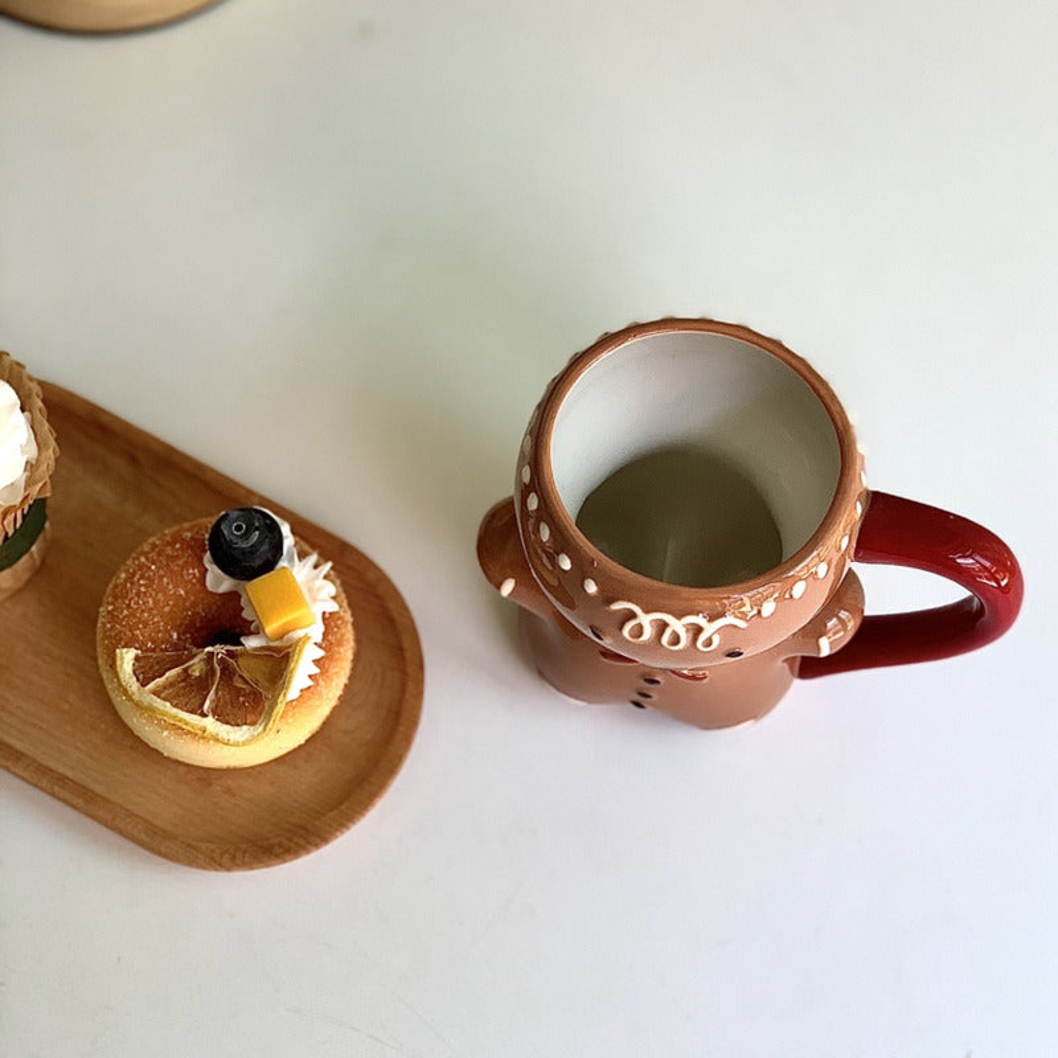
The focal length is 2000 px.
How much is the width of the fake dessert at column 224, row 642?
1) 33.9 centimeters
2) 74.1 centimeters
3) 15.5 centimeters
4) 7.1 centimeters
4
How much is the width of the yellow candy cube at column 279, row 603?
1.5 centimeters
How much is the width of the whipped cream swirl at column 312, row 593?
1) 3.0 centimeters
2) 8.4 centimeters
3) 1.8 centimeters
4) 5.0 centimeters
1
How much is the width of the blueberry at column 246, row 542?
2.0 centimeters
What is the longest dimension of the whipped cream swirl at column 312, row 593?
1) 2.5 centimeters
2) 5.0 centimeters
2
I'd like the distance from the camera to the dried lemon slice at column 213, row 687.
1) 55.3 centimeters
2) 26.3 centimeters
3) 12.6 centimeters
1
